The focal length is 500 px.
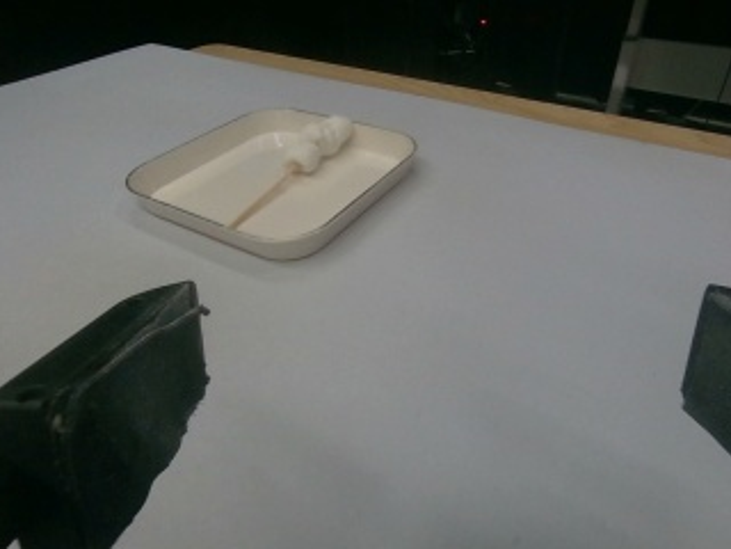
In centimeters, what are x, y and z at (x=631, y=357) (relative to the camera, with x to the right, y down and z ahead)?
(11.4, 3.6, 20.6)

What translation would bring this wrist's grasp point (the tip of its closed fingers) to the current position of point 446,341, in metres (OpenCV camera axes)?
(0.021, 0.024, 0.108)

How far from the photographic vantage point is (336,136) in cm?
36.5

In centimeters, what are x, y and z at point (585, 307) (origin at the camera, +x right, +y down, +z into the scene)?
(10.5, 1.6, 23.1)

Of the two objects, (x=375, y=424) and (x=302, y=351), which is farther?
(x=302, y=351)

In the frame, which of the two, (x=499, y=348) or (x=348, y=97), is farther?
(x=348, y=97)

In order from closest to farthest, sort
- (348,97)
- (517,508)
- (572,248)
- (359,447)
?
(517,508), (359,447), (572,248), (348,97)

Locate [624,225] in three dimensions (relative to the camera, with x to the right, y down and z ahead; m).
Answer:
(0.152, -0.029, 0.282)

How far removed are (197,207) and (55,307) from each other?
0.330 feet

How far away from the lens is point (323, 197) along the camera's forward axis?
1.051 feet

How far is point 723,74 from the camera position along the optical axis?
1.388 meters

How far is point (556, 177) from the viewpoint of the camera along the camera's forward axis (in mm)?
330

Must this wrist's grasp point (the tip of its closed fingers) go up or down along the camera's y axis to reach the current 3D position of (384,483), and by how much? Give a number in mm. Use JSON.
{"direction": "down", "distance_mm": 66}

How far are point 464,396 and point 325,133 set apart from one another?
0.233 m

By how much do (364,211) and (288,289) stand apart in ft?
0.261

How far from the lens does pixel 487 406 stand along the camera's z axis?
19.3 cm

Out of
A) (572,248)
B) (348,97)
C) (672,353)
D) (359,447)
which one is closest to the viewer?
(359,447)

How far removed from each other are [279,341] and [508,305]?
4.27 inches

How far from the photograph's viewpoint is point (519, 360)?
209 mm

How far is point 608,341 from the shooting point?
0.213 m

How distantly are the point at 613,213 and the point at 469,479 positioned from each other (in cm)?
19.8

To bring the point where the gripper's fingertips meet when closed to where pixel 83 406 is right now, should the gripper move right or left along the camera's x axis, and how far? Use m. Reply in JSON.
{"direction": "left", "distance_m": 0.047}

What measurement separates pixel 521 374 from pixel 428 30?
5.809 feet

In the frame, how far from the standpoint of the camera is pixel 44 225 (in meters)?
0.316

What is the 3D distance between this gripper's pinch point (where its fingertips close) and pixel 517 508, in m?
0.093

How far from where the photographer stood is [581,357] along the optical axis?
20.8 centimetres

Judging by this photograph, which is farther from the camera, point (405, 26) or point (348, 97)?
point (405, 26)
